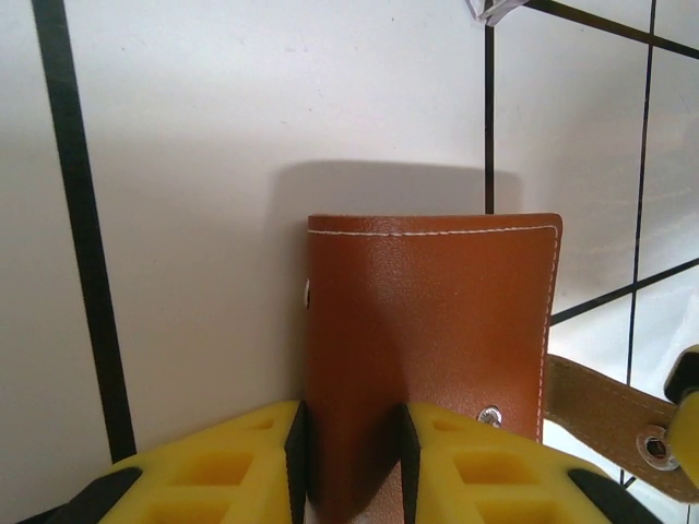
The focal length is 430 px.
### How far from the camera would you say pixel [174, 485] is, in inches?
I'd estimate 2.4 in.

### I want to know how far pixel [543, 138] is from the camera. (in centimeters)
Maybe 13.4 cm.

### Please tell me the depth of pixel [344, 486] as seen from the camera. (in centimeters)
Maybe 8.6 cm.

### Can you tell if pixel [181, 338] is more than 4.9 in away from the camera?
No

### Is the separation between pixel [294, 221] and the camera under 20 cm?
Yes

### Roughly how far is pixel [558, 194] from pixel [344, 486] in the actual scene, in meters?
Estimated: 0.113 m.

